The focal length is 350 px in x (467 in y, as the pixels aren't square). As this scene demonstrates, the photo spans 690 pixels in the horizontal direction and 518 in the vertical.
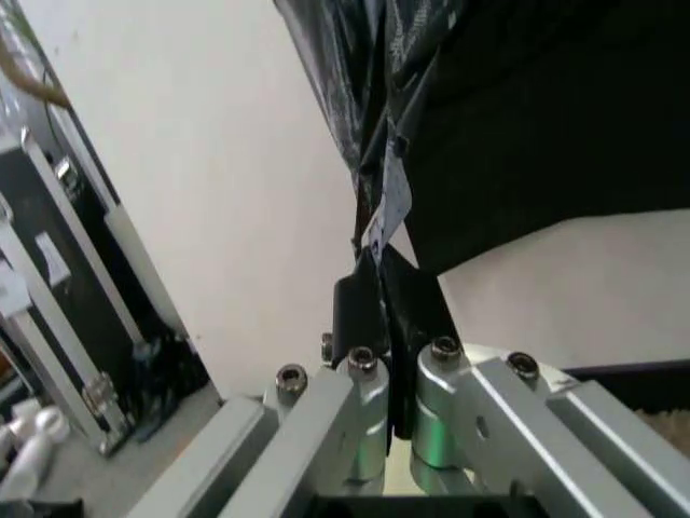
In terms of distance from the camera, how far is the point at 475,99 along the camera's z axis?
0.369m

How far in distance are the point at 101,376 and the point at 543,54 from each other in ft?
4.113

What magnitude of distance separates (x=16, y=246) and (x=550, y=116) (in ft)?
4.075

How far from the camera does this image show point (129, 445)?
1.077 m

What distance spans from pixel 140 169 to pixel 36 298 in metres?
0.568

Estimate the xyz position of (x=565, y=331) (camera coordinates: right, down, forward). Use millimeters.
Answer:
(291, 68, 449)

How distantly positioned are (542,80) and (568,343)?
0.262 metres

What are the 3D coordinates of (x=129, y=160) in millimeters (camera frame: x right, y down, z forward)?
(-422, -151, 685)

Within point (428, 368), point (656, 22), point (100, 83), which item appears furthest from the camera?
point (100, 83)

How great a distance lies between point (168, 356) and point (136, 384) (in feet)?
0.394

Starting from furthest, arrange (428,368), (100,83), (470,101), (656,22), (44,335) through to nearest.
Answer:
(44,335), (100,83), (470,101), (656,22), (428,368)

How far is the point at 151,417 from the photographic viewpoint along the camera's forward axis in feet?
3.647

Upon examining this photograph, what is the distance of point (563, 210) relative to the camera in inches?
15.22

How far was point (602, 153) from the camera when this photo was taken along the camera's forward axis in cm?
34.2

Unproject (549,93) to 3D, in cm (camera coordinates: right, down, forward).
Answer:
(20.5, -12.5, 34.1)

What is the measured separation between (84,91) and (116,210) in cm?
47.5

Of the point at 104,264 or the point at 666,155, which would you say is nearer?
the point at 666,155

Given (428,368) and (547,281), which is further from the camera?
(547,281)

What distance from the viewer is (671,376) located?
40.7cm

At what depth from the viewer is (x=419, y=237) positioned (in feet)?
1.460

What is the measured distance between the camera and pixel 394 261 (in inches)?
5.05

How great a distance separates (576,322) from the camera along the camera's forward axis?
17.21 inches
